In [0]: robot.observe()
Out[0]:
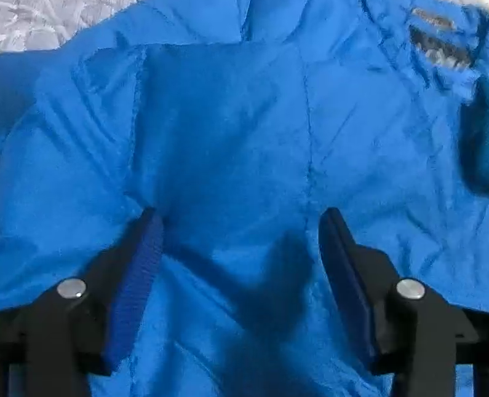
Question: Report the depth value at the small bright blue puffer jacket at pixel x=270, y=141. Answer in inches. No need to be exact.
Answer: approximately 5 in

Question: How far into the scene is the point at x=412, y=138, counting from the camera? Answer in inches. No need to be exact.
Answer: approximately 6 in

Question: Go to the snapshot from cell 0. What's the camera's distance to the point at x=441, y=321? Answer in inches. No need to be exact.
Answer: approximately 3 in

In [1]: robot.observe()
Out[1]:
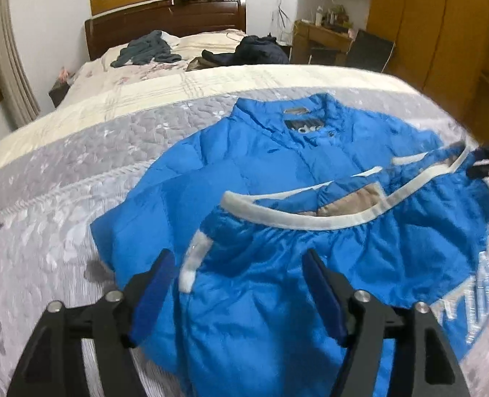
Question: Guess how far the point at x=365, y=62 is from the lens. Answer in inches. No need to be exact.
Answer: approximately 57 in

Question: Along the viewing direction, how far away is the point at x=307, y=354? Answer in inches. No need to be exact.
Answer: approximately 3 in

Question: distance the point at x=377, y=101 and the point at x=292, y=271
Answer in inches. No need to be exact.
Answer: approximately 20 in

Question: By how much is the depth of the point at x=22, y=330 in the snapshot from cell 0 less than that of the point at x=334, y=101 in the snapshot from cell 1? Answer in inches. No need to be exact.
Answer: 10 in

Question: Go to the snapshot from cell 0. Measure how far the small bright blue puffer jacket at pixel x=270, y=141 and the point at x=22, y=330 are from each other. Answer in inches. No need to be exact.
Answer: approximately 4 in

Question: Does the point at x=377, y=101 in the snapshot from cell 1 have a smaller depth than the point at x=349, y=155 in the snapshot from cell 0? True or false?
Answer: false

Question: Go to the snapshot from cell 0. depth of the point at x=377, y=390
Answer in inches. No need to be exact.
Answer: approximately 4 in

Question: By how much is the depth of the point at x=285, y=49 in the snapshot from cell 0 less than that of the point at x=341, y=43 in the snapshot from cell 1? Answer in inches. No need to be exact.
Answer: 62 in

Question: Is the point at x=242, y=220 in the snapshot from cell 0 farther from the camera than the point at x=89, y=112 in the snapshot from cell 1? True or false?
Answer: false

